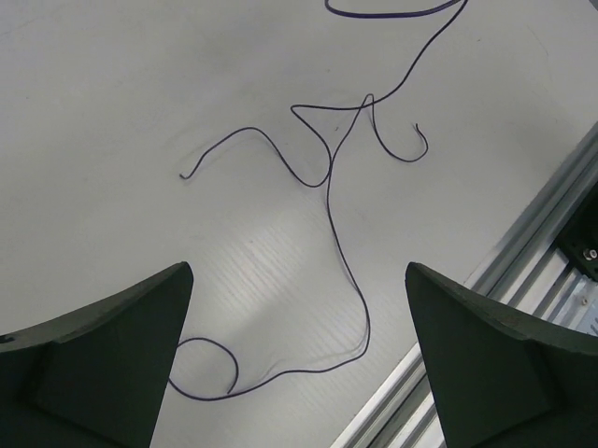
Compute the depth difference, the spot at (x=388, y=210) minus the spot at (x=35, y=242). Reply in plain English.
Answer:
Relative to the camera, the spot at (x=388, y=210) is deeper than the spot at (x=35, y=242) by 87 mm.
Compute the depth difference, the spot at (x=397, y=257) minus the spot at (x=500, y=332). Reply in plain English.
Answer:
Relative to the camera, the spot at (x=397, y=257) is deeper than the spot at (x=500, y=332) by 283 mm.
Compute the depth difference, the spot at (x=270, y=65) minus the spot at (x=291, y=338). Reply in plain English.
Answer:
Relative to the camera, the spot at (x=270, y=65) is deeper than the spot at (x=291, y=338) by 49 mm.
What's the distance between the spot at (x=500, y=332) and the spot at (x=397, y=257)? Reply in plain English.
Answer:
The spot at (x=500, y=332) and the spot at (x=397, y=257) sit about 288 mm from each other.
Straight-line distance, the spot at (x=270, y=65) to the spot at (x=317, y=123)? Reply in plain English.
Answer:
The real-world distance between the spot at (x=270, y=65) and the spot at (x=317, y=123) is approximately 75 mm.
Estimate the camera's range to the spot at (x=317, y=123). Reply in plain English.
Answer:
The camera is separated from the spot at (x=317, y=123) by 370 mm.
